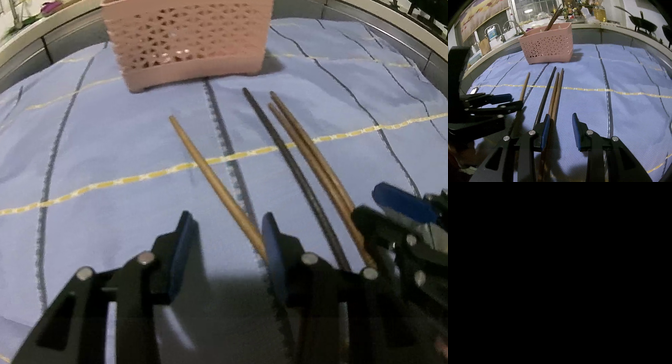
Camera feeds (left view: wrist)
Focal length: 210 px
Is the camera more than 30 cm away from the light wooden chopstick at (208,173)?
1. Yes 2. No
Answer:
2
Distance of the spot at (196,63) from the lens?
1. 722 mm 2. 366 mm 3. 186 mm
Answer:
3
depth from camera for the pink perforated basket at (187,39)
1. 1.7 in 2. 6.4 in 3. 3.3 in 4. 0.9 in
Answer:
2
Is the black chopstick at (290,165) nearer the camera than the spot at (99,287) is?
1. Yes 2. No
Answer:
2
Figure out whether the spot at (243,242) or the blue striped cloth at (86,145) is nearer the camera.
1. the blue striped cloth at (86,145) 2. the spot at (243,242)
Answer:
2
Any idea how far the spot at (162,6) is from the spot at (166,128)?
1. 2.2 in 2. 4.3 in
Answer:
2
